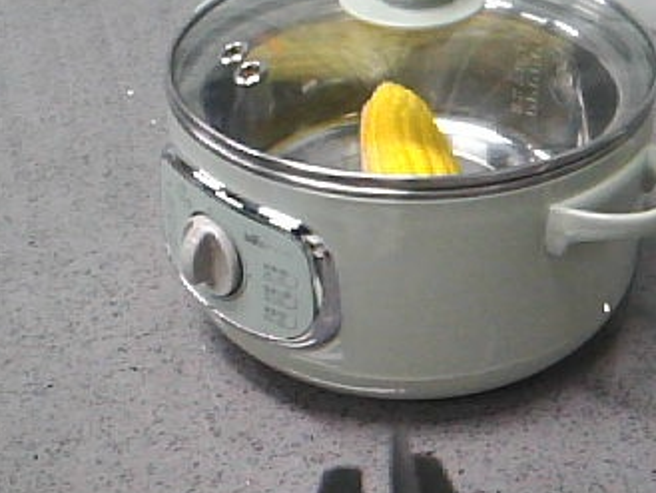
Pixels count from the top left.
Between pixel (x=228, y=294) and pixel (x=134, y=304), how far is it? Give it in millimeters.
125 millimeters

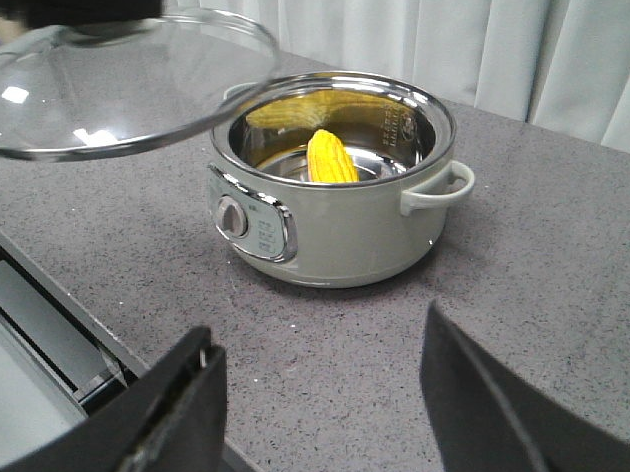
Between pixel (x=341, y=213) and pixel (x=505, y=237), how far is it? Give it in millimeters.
237 millimeters

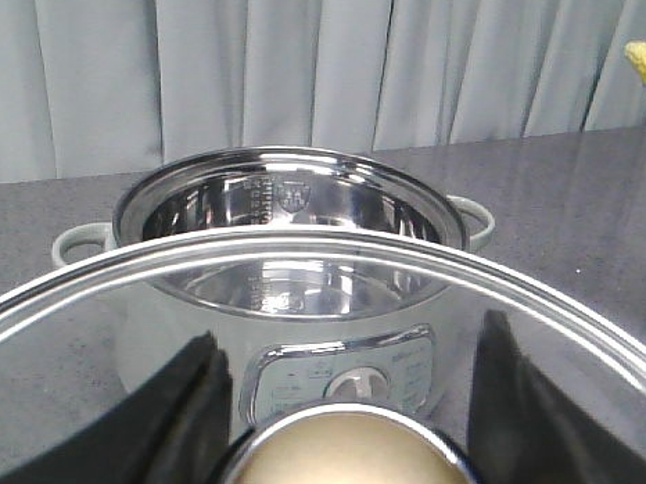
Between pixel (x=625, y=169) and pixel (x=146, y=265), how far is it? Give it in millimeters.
891 millimeters

